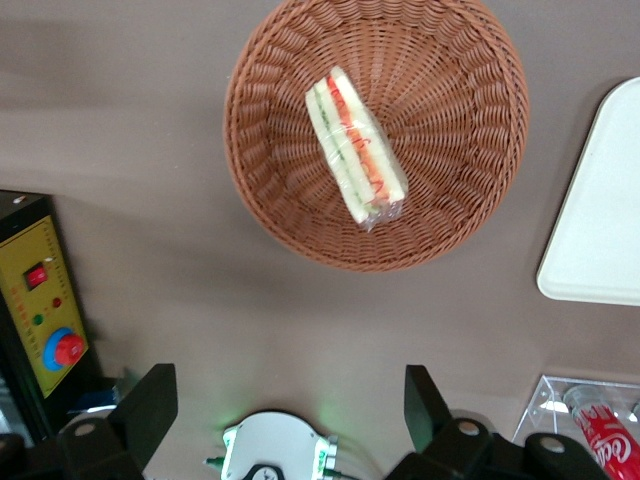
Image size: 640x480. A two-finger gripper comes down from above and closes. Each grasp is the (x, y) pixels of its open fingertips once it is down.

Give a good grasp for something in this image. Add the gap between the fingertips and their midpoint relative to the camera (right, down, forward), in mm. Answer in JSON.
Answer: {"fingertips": [[327, 187], [399, 146]], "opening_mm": 74, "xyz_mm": [35, -69, 347]}

